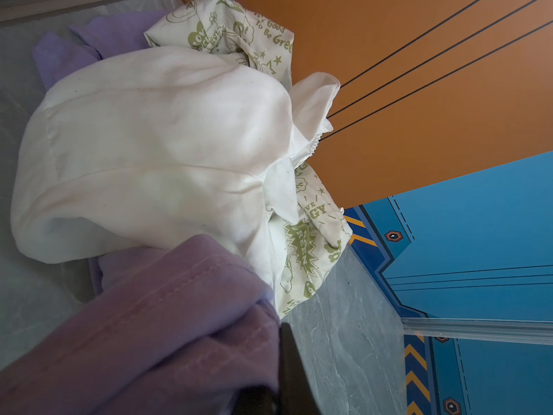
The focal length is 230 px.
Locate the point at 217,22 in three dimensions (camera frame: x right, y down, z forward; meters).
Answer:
(-0.077, -0.224, 0.297)

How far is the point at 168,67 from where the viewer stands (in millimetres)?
209

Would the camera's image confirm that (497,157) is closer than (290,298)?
No

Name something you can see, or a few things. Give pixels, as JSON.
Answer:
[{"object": "cloth", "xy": [152, 323]}]

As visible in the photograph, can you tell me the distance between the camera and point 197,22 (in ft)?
0.96

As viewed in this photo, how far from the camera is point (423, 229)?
23.76 inches

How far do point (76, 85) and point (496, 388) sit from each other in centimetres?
111.2

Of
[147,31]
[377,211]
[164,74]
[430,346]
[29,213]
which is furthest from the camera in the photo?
[430,346]

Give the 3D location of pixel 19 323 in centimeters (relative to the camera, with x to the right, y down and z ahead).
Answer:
(-20.1, 8.5, 18.2)

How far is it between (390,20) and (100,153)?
427 millimetres

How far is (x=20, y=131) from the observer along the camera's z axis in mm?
207

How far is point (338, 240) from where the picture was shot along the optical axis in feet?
0.94

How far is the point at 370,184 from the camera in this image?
1.847 ft

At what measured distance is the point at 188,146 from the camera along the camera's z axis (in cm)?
17.4

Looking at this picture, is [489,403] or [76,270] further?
[489,403]

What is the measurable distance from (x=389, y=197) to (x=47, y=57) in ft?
2.04

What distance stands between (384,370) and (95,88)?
83.5 cm

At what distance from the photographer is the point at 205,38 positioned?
0.980 ft
